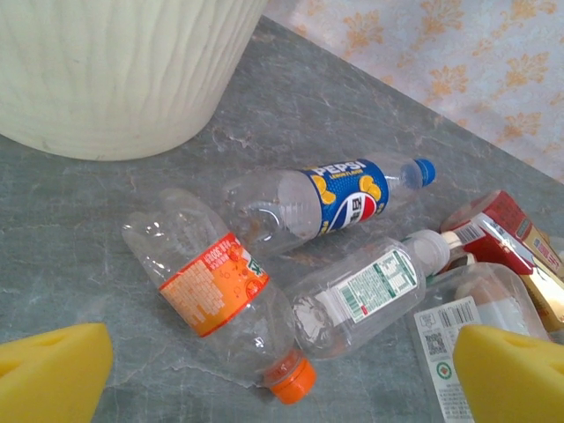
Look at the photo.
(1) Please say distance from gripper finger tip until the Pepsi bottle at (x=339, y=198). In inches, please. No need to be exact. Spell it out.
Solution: Seven inches.
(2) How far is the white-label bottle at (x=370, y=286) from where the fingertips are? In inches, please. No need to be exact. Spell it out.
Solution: Six inches.
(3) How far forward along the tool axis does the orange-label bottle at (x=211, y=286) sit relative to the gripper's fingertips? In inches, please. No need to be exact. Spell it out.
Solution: Four inches.
